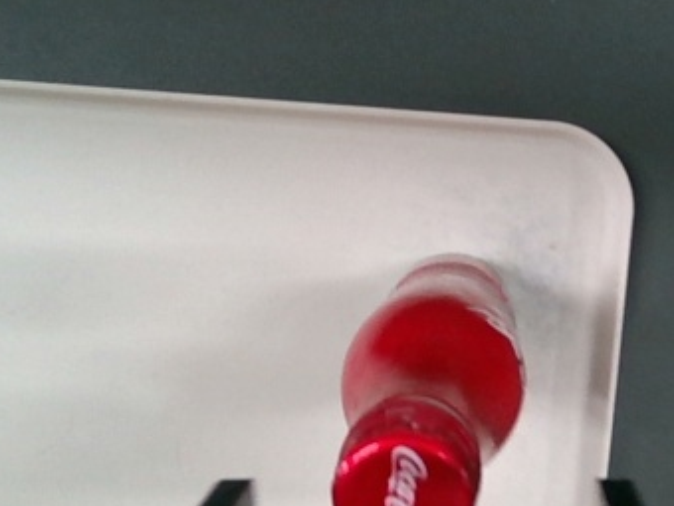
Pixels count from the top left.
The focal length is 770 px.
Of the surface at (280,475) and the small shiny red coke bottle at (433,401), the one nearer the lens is the small shiny red coke bottle at (433,401).
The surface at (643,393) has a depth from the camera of 308 millimeters.
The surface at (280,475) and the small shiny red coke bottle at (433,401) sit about 196 millimeters from each other.
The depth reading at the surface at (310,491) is 335 millimeters.
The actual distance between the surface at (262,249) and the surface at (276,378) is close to 55 millimeters.
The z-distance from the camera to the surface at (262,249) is 327 millimeters.
